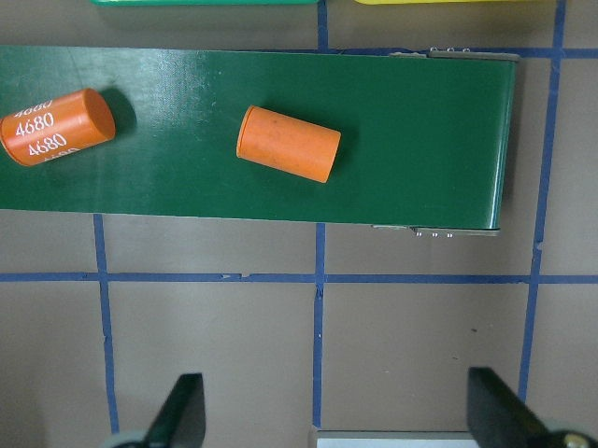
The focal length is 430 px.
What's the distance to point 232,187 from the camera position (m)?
about 0.400 meters
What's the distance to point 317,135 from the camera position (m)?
about 0.363 meters
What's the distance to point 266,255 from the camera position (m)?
about 0.483 meters
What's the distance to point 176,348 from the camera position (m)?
about 0.505 meters
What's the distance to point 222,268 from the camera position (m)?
about 0.487 meters
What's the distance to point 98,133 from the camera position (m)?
about 0.376 meters
